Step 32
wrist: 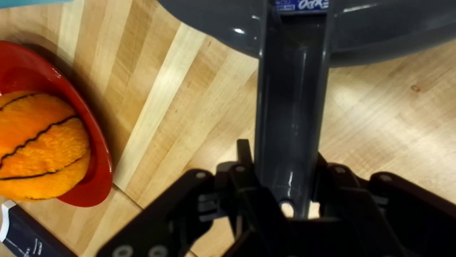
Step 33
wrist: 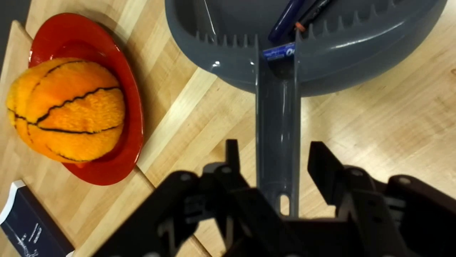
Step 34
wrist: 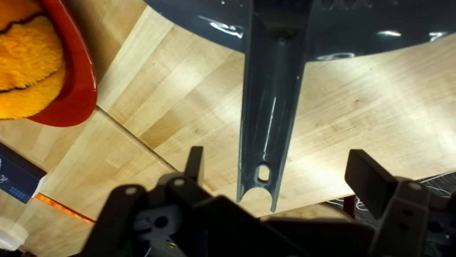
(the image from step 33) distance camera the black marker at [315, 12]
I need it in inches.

About 9.2 inches

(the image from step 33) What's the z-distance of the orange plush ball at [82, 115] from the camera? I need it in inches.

About 11.9 inches

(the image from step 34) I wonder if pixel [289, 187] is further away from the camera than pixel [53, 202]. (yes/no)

No

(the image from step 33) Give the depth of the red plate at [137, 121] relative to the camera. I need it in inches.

About 13.6 inches

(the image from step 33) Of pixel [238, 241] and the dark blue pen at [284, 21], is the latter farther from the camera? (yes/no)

Yes

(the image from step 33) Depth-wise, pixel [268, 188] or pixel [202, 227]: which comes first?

Pixel [268, 188]

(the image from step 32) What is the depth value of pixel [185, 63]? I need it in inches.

About 9.9 inches

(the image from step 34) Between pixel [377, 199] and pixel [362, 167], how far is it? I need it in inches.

About 0.8 inches

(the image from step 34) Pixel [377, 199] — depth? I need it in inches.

About 5.1 inches

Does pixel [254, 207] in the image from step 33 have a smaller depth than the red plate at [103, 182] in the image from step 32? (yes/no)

Yes

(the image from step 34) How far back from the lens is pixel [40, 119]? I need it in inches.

About 14.3 inches

